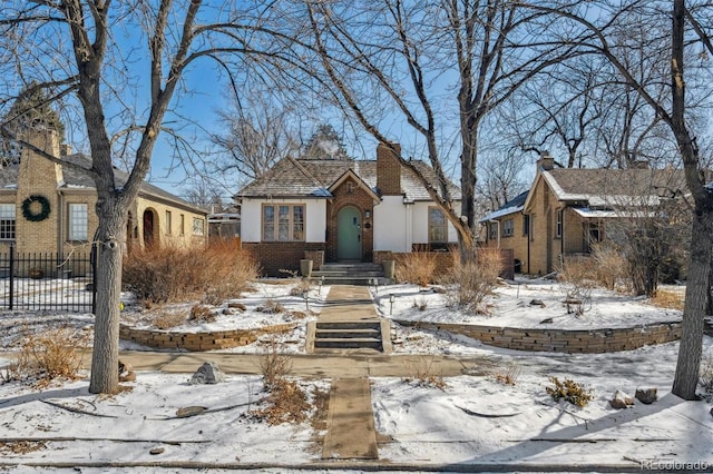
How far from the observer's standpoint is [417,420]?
4613 mm

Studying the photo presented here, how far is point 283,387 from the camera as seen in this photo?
5207mm

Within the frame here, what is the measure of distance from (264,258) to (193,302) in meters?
8.90

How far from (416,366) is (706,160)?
30.7 feet

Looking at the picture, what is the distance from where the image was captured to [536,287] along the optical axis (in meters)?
14.0

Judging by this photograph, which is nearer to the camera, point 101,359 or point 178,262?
point 101,359

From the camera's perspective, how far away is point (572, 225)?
62.4 ft

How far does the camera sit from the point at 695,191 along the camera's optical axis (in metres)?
5.04

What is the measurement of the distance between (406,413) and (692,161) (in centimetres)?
439

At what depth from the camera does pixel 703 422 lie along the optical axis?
15.1 ft

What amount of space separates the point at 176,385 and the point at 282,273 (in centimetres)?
1302

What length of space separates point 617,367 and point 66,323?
1041 centimetres

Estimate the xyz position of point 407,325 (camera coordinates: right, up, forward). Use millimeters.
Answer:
(1069, -1867, 9031)

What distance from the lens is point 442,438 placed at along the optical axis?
427 cm

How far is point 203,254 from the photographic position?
10750 mm

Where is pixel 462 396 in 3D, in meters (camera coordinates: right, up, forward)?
(1.29, -1.94, 5.20)

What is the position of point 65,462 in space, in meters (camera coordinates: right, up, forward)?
(-2.59, -2.01, 3.81)

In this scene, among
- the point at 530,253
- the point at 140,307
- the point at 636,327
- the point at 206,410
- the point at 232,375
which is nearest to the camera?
the point at 206,410

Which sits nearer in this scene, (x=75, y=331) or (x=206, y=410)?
(x=206, y=410)

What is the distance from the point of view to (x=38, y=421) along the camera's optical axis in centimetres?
450

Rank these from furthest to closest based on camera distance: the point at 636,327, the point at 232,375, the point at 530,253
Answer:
1. the point at 530,253
2. the point at 636,327
3. the point at 232,375

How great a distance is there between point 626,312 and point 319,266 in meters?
11.0

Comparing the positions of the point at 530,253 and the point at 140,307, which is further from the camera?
the point at 530,253
